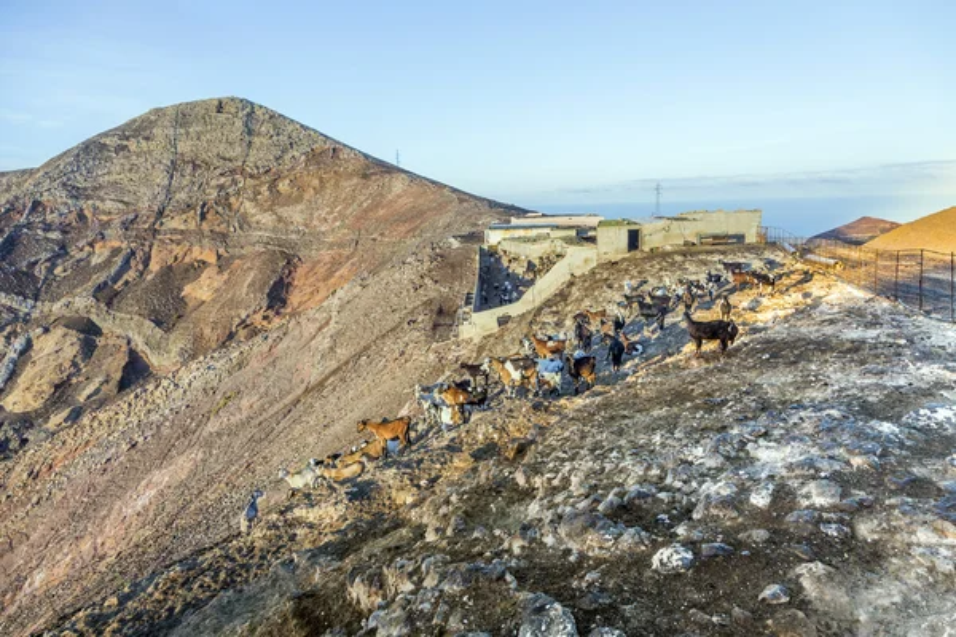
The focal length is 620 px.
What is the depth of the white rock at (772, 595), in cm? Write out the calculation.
Edges: (757, 596), (790, 596)
Actual size ≈ 28.7 cm
Apparent size = 790 - 757 = 33 px
Distance from the camera = focal length × actual size / apparent size = 620 × 28.7 / 33 = 539.2 cm
